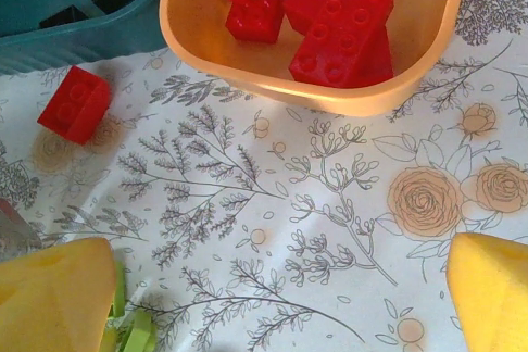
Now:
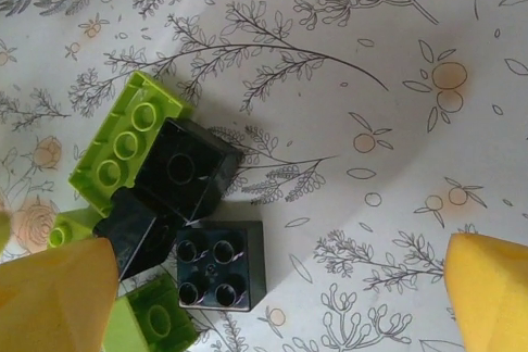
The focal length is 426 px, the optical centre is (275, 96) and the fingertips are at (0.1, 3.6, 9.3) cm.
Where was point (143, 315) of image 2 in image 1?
out of view
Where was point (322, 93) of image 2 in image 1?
[312, 344]
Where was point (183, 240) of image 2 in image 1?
out of view
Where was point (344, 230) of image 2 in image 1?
out of view
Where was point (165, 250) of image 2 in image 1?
out of view
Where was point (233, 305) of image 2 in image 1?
out of view
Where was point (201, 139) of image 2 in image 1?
out of view
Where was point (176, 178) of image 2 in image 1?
out of view
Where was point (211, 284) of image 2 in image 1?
out of view
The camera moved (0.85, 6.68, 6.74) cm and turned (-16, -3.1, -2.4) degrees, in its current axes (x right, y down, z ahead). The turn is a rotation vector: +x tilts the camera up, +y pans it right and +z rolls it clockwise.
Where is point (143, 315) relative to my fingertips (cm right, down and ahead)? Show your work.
Match in image 1: out of view, so can't triangulate
Estimated depth ≈ 17.0 cm
Right of the camera = (x − centre x) × depth ÷ focal length = (143 − 275) × 17.0 ÷ 426 = -5.3 cm
Down from the camera = (y − centre y) × depth ÷ focal length = (315 − 96) × 17.0 ÷ 426 = 8.7 cm
From the fingertips = (right, down, depth) − fingertips = (-5.3, 8.7, 17.0) − (0.1, 3.6, 9.3) = (-5.4, 5.1, 7.7) cm
Between the fingers? no
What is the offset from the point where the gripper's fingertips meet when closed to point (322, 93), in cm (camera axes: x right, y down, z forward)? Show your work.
Match in image 1: (312, 344)
Lens distortion: small
Without the rotation = (312, 344) rotated by (16, 3.1, 2.4) degrees = (323, 206)
Parallax in y = 206 − 93 = 113 px
Pixels from centre = 206 − 96 = 110 px
Depth = (focal length × move down − pixels from centre × move ahead) ÷ parallax = (426 × 6.68 − 110 × 6.74) ÷ 113 = (2845.68 − 741.4) ÷ 113 = 2104.28 ÷ 113 = 18.6 cm
Right of the camera = (x − centre x) × depth ÷ focal length = (322 − 275) × 18.6 ÷ 426 = 2.1 cm
Down from the camera = (y − centre y) × depth ÷ focal length = (93 − 96) × 18.6 ÷ 426 = -0.1 cm
From the fingertips = (right, down, depth) − fingertips = (2.1, -0.1, 18.6) − (0.1, 3.6, 9.3) = (2.0, -3.7, 9.3) cm
Between the fingers? no
